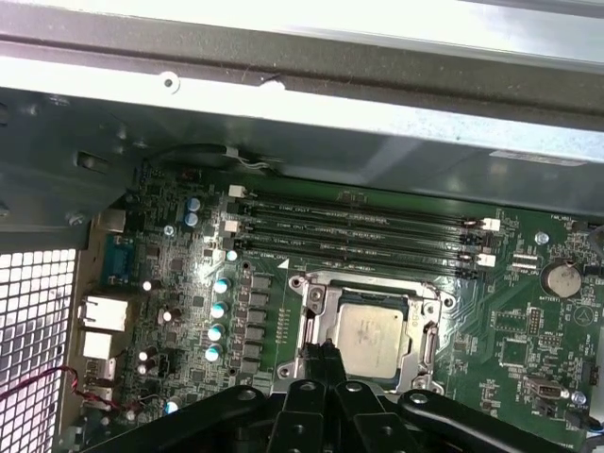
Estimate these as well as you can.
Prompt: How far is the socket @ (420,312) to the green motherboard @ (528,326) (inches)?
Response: Around 2.8 in, point to point.

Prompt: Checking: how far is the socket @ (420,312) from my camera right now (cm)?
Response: Somewhere near 22.6 cm.

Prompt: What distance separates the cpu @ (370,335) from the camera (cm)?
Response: About 22.5 cm from the camera.

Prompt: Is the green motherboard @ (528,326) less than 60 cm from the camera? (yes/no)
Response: yes

